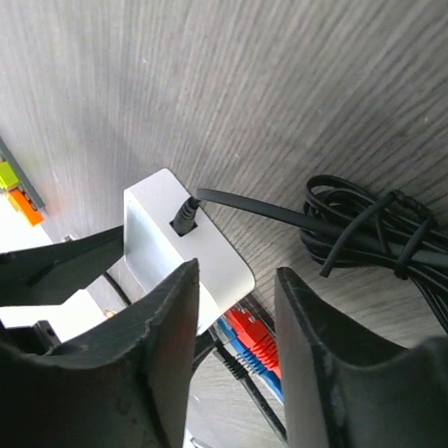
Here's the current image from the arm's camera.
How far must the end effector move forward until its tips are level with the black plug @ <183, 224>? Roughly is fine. Approx. 3 centimeters
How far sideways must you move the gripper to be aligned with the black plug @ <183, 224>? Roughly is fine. Left by 2 centimeters
